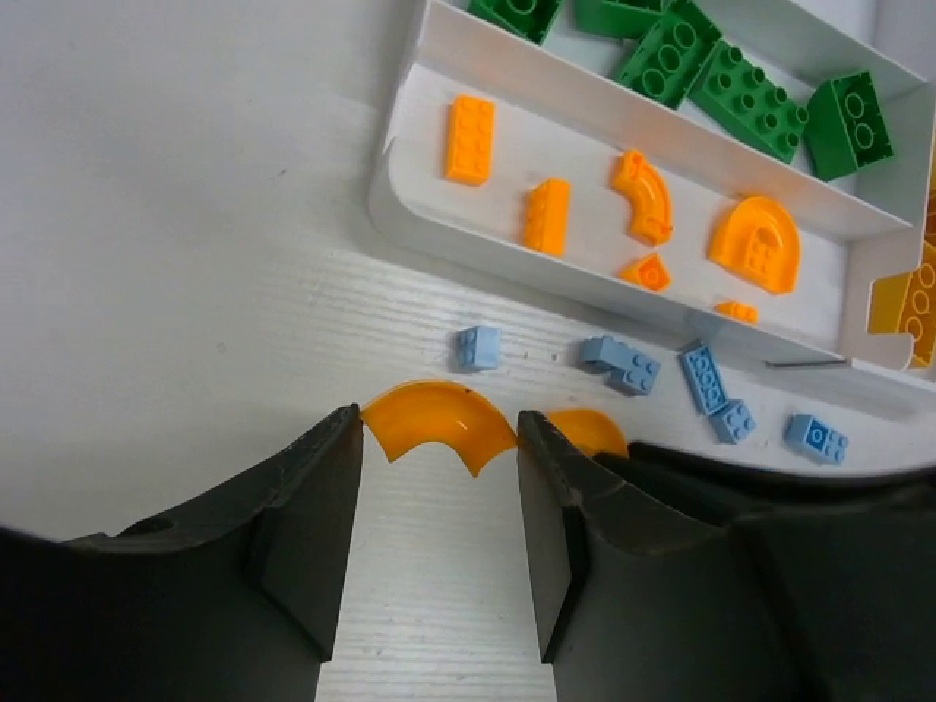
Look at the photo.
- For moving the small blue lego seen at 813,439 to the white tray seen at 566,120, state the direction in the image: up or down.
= up
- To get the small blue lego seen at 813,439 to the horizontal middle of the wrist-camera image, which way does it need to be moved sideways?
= left
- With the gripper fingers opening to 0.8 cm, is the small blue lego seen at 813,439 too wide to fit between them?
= yes
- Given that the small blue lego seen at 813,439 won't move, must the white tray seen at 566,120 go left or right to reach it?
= right
